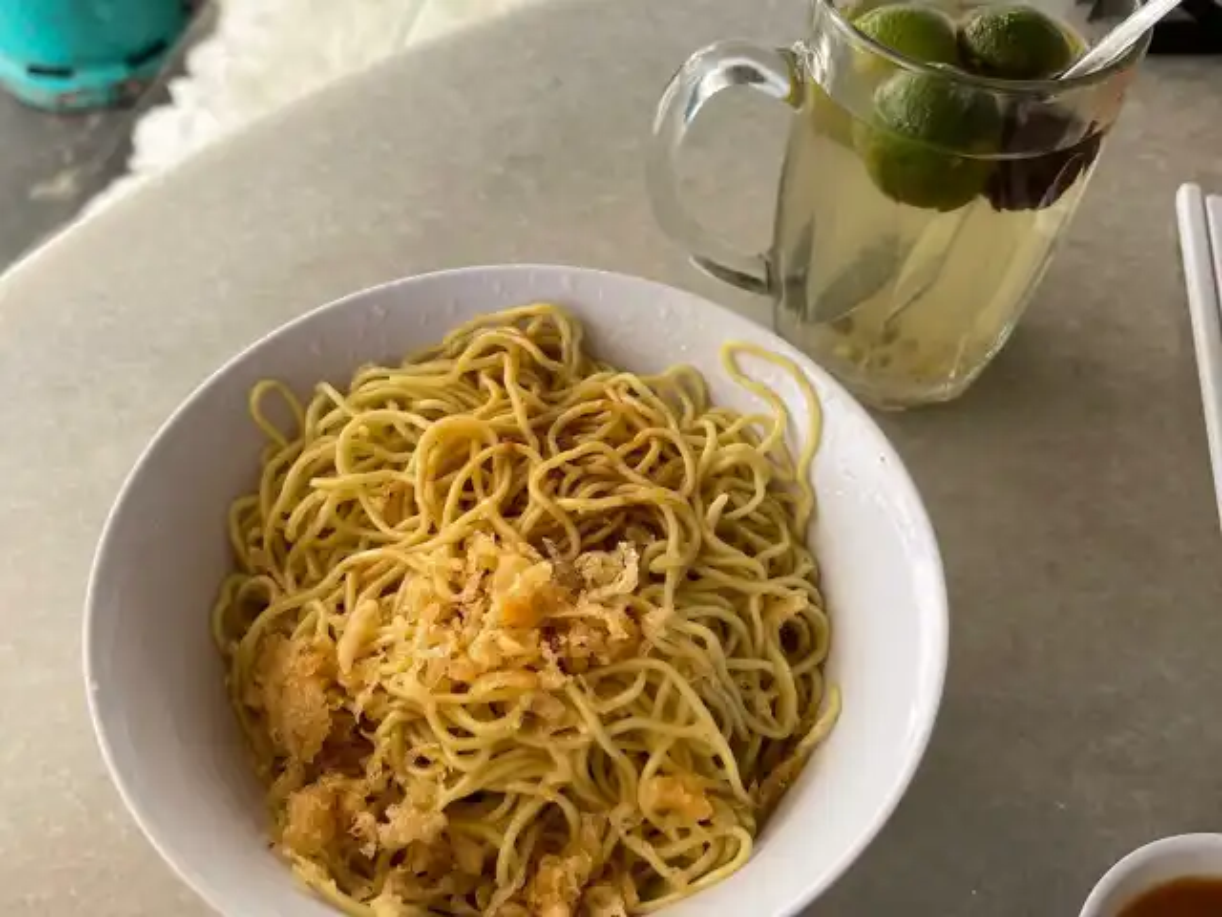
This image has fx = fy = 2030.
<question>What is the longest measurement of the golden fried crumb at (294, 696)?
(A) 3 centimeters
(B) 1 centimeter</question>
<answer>A</answer>
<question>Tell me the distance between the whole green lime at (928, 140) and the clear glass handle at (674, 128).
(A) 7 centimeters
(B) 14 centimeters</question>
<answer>A</answer>
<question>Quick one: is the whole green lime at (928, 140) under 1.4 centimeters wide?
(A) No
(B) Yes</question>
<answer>A</answer>
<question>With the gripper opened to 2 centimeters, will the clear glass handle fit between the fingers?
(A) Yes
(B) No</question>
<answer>B</answer>
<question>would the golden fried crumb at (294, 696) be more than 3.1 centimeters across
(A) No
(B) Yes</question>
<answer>A</answer>
